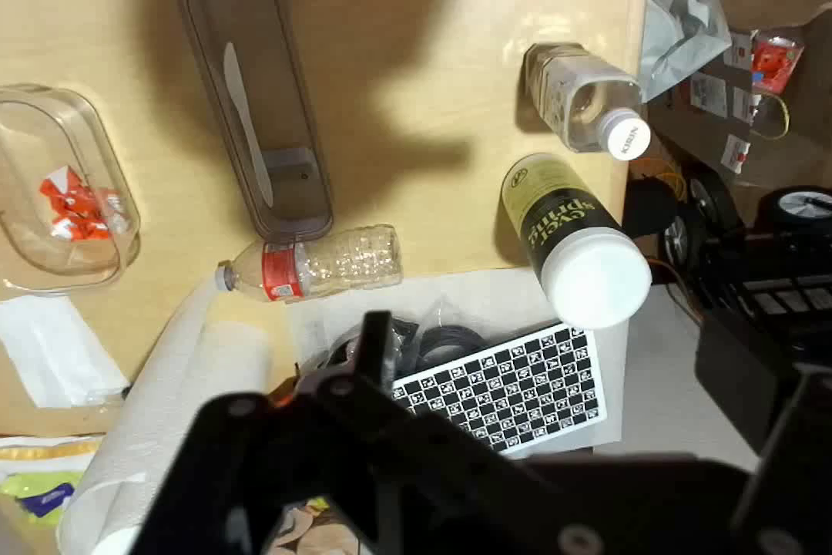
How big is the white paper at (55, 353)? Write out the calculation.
Physical span ~ 16.1 cm
Endpoints: (21, 296), (87, 404)
Span in pixels = sqrt((87 - 21)**2 + (404 - 296)**2) = 127 px
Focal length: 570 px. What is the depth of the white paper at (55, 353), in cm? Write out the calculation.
Depth = focal length * physical span / span in pixels = 570 * 16.1 / 127 = 72.3 cm
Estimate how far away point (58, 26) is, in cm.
50.8
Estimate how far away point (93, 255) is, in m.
0.625
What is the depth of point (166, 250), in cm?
63.1
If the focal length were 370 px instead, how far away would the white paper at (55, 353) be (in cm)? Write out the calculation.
Depth = focal length * physical span / span in pixels = 370 * 16.1 / 127 = 46.9 cm
